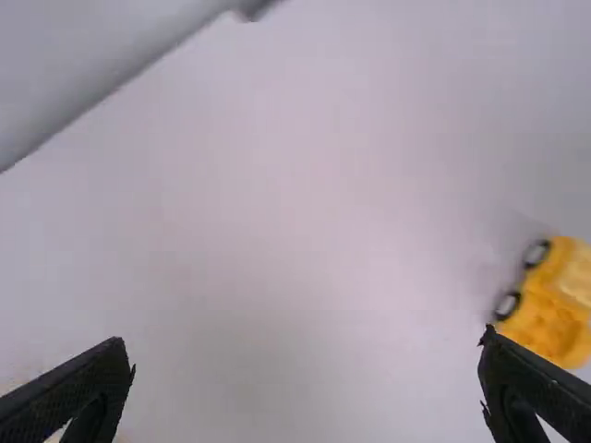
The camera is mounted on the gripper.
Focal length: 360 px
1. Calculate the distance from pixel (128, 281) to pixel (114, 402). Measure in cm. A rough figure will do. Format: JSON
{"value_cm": 24}
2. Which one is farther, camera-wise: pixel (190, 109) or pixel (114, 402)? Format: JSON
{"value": "pixel (190, 109)"}
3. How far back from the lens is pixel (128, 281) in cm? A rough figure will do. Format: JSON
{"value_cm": 31}
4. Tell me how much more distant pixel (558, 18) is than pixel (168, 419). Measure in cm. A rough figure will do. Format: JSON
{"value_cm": 7}
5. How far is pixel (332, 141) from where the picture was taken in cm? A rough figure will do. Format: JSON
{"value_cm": 33}
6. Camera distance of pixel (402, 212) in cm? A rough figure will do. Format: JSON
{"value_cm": 31}
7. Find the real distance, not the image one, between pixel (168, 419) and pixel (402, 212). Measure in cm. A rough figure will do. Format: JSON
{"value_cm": 25}
